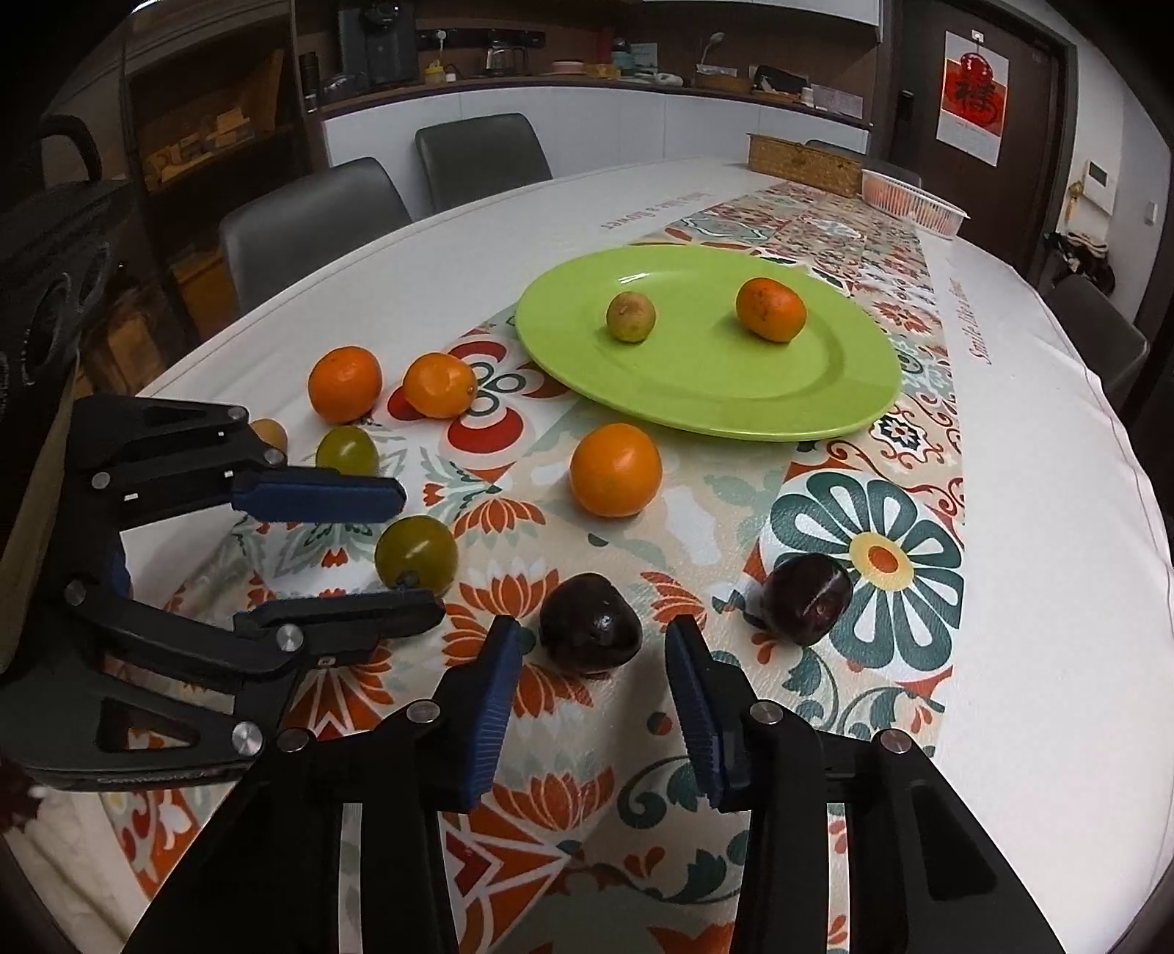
Prompt: If the large orange at (617, 459) slides right in the image, does the sideways gap between it and the green round fruit at (417, 548) get smaller?
A: no
B: yes
Response: A

Prompt: Suppose the green round fruit at (417, 548) is dragged straight away from the large orange at (617, 459). Which way does it move in the camera's view, left or right?
A: left
B: right
Response: A

